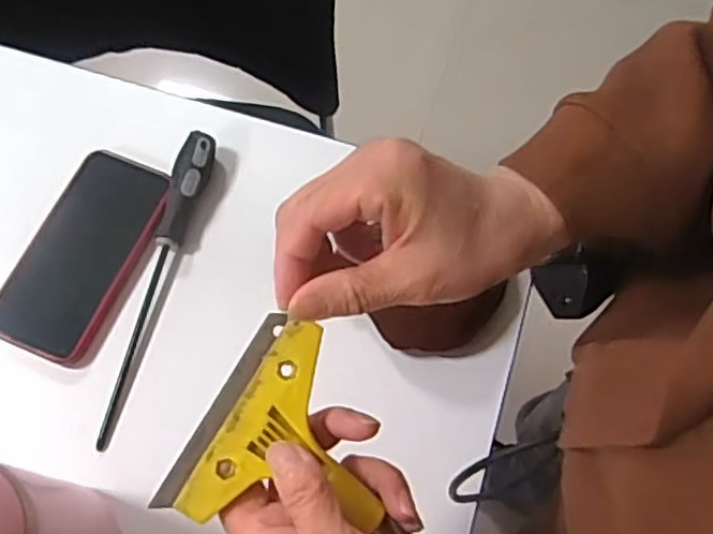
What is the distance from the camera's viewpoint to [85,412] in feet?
1.601

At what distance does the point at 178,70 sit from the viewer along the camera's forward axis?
857 mm

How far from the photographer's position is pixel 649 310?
33.7 cm

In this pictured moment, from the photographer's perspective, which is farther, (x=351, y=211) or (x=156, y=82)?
(x=156, y=82)

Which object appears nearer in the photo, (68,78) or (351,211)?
(351,211)

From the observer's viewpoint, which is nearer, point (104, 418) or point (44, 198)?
point (104, 418)

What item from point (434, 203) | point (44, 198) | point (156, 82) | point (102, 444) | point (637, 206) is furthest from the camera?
point (156, 82)

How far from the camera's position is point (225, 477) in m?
0.311

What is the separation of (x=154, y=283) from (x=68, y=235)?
7.3 centimetres

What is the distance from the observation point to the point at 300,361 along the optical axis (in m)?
0.324

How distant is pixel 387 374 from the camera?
50.1 centimetres

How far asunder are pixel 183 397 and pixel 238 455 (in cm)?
20.7

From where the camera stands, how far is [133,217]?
530mm

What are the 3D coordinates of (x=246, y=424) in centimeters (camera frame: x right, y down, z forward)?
(-4.9, 6.9, 31.4)

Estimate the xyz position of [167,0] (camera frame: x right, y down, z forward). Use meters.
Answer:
(-0.207, -0.292, 0.778)

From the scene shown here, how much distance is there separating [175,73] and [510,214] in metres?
0.662

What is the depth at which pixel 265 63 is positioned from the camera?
0.827 meters

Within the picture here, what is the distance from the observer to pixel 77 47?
81.9 centimetres

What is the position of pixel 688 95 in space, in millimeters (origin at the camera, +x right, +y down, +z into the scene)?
(146, -75, 316)

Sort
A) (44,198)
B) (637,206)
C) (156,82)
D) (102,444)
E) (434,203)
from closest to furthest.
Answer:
(434,203)
(637,206)
(102,444)
(44,198)
(156,82)

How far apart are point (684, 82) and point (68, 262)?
41.3 centimetres

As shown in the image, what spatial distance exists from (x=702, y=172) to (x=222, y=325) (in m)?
0.340

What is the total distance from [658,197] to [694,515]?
0.474ft
